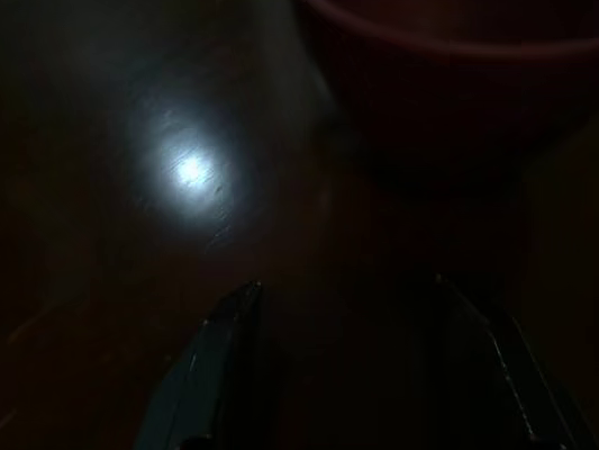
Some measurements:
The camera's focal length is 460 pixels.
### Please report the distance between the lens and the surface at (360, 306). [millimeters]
120 mm

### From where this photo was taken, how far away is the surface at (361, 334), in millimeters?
116 mm

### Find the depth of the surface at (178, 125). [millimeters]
165 mm

